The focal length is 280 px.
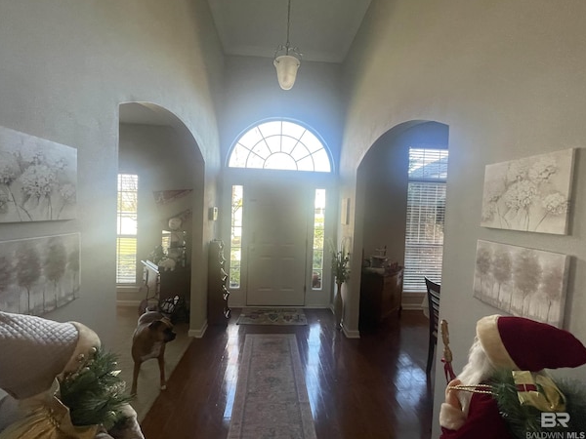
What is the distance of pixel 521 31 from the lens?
1.21 meters

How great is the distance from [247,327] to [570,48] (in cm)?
379

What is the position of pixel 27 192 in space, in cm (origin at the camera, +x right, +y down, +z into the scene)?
(-94, -10, 100)

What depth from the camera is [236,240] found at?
179 inches

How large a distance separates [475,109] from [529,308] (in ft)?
3.33

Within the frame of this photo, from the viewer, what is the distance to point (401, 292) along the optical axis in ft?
14.5

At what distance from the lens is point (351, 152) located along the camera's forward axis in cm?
385

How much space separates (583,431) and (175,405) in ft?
7.96

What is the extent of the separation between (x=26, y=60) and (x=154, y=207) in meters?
3.66

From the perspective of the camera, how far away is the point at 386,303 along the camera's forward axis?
3966 mm

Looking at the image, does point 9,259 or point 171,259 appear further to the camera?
point 171,259

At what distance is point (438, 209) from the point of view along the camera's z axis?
4645 millimetres

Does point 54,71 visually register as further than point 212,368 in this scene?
No

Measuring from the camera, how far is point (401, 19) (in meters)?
2.45

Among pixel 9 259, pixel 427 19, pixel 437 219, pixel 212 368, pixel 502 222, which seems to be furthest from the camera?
pixel 437 219

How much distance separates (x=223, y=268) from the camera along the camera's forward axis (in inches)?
159

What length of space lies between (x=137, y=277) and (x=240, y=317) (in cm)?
181

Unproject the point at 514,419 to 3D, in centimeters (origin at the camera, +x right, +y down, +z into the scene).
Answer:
(63, 58, 80)

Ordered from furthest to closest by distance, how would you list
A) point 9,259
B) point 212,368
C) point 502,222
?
point 212,368 → point 502,222 → point 9,259

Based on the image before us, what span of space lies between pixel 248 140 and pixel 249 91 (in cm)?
75

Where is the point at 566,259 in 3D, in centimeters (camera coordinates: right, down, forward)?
(96, 14, 98)

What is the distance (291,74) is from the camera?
9.00 feet

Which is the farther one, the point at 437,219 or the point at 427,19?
the point at 437,219
